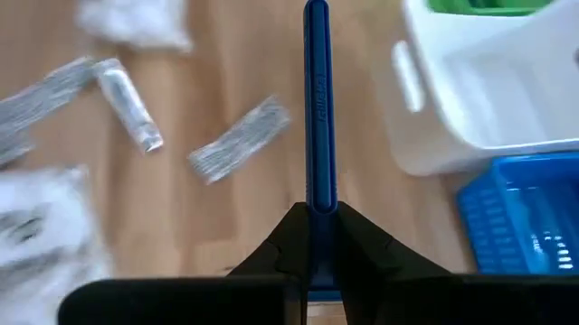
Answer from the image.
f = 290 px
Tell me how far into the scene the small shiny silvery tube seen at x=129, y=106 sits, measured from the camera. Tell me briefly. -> The camera is 8.6 inches from the small shiny silvery tube seen at x=129, y=106.
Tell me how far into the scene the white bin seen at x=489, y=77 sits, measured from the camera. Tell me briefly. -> The camera is 12.2 inches from the white bin seen at x=489, y=77.
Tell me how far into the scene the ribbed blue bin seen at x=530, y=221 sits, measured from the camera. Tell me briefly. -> The camera is 10.1 inches from the ribbed blue bin seen at x=530, y=221.
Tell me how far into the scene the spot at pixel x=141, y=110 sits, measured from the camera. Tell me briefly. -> The camera is 8.7 inches from the spot at pixel x=141, y=110.
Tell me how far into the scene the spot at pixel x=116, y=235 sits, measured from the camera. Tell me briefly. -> The camera is 7.6 inches from the spot at pixel x=116, y=235.
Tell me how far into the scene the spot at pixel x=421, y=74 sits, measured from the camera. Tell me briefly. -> The camera is 7.7 inches from the spot at pixel x=421, y=74.
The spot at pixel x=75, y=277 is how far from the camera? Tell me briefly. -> Somewhere near 6.1 inches.
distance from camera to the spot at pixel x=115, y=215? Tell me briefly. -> The depth is 7.8 inches.
